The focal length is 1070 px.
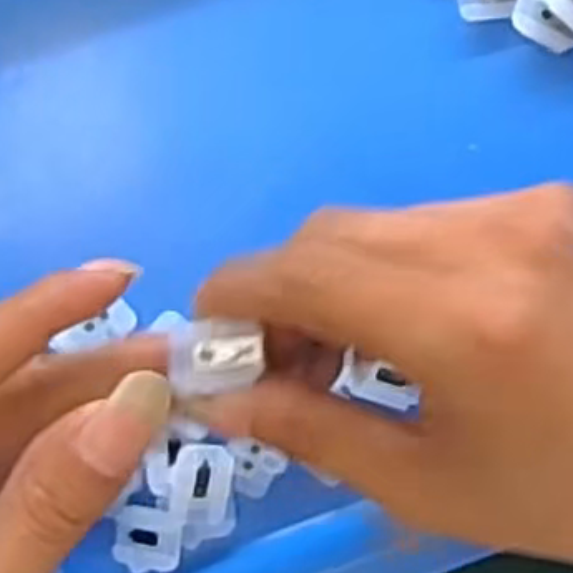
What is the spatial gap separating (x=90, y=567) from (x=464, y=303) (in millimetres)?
158

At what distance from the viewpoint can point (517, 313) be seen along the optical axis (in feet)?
0.662

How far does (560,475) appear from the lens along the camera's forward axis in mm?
214

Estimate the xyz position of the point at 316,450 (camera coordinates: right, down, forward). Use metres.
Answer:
(0.007, 0.036, 0.239)

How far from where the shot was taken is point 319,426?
9.42 inches

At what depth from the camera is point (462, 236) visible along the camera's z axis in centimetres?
21.6

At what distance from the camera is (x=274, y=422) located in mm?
240

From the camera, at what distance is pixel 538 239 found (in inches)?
8.32

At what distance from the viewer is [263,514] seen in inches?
12.27

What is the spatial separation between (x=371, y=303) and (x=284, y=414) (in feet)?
0.138

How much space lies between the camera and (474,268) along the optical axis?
8.24 inches

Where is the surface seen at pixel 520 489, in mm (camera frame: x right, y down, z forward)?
(48, 41, 216)

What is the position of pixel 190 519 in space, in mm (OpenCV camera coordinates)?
(-26, 63, 302)

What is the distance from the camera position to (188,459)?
30.1cm
